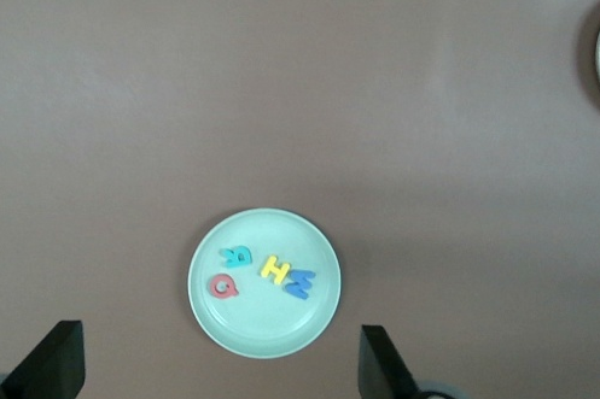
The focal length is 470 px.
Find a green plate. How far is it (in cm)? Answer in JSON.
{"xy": [229, 332], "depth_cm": 62.5}
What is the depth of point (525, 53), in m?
0.638
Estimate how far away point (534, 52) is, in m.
0.638
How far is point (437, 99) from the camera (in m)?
0.634
